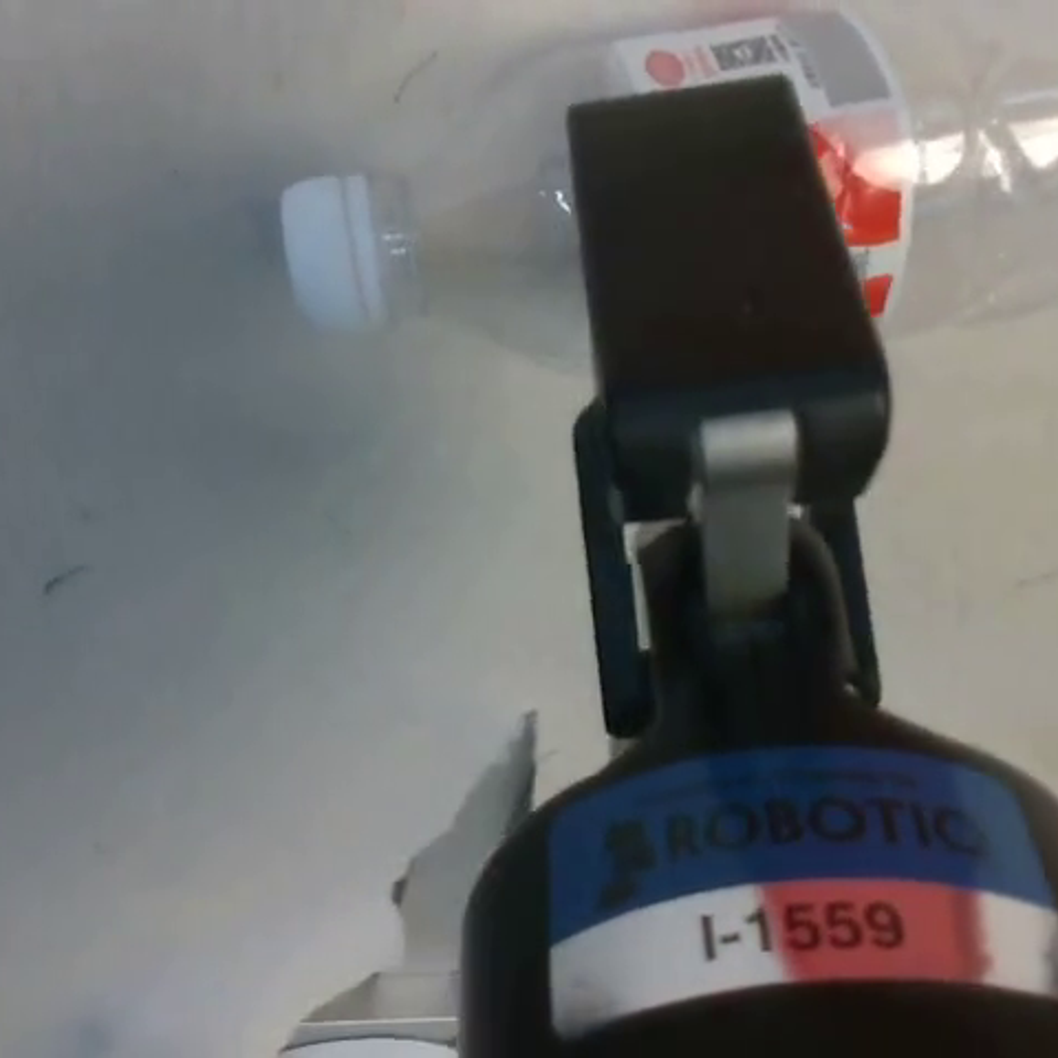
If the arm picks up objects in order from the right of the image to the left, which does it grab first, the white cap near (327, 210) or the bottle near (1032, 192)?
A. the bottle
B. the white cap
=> A.
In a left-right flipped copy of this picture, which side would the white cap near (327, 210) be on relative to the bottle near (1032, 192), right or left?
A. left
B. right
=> B.
